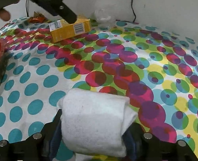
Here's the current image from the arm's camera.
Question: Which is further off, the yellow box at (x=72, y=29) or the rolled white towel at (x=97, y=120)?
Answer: the yellow box

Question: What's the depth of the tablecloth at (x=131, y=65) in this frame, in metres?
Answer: 0.177 metres

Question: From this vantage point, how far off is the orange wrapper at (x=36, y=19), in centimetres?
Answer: 33.7 centimetres

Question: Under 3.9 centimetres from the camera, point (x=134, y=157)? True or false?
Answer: false

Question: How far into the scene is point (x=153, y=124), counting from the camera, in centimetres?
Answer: 11.8 centimetres

